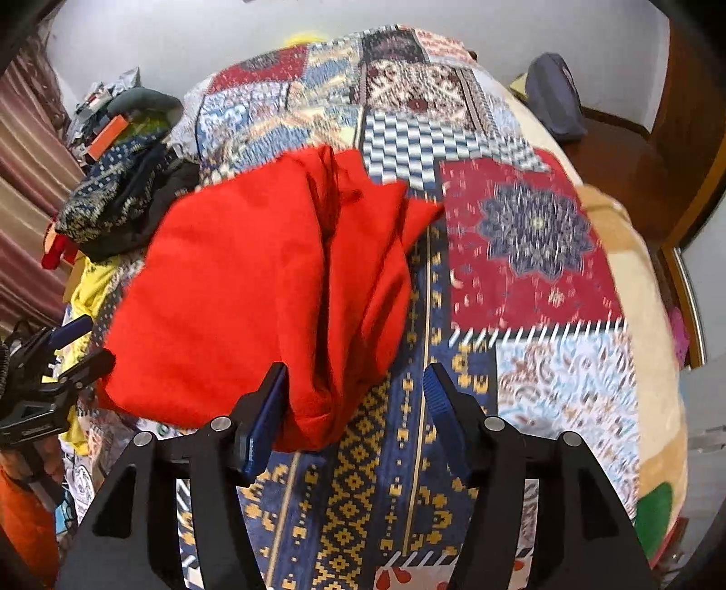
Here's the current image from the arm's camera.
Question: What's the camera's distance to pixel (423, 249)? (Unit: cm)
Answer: 23.5

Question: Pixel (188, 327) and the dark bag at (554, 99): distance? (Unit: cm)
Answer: 148.7

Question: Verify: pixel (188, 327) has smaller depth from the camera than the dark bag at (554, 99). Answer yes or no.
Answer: Yes

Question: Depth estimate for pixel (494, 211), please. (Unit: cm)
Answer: 23.4

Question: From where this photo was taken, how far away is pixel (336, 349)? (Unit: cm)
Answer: 14.0

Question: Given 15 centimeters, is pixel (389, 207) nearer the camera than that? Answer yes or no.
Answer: No

